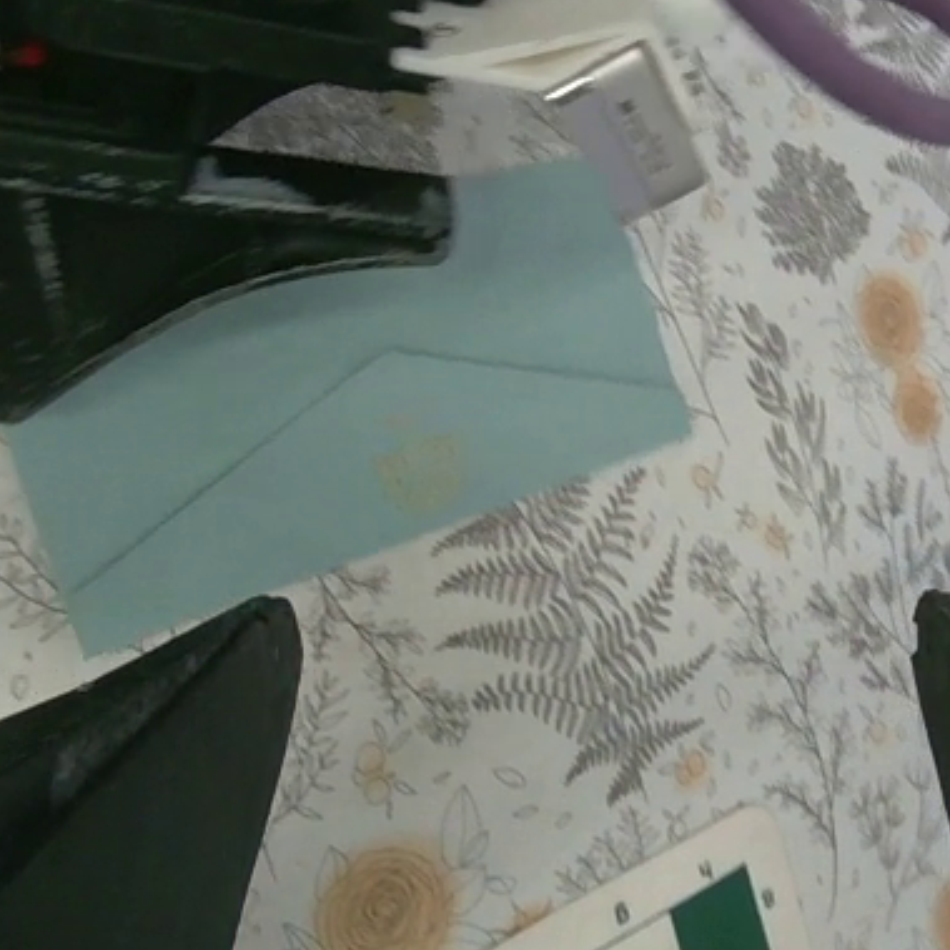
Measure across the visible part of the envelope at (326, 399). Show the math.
True size ≈ 21.9 cm
Edges: (32, 510), (642, 281)
Size in the image = sqrt((642 - 32)^2 + (510 - 281)^2) = 652 px
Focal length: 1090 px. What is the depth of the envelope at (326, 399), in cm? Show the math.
Distance from the camera = focal length * true size / size in the image = 1090 * 21.9 / 652 = 36.6 cm
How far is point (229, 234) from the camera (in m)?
0.220
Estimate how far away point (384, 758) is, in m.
0.340
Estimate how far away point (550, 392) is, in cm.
38.3
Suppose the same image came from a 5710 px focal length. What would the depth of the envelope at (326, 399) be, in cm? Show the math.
Distance from the camera = focal length * true size / size in the image = 5710 * 21.9 / 652 = 191.8 cm
